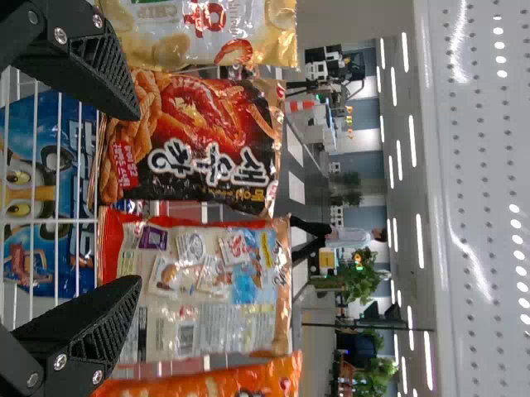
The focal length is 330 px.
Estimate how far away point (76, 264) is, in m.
0.38
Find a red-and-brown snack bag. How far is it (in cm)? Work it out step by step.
Position in the image: (204, 142)
Endpoints: (100, 134), (279, 149)
Apparent span = √((279 − 100)² + (149 − 134)²) = 180 px
True span ≈ 19.5 cm
Distance from the camera = focal length × true span ÷ apparent span = 330 × 19.5 ÷ 180 = 35.8 cm
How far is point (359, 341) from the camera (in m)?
7.48
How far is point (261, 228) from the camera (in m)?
0.40
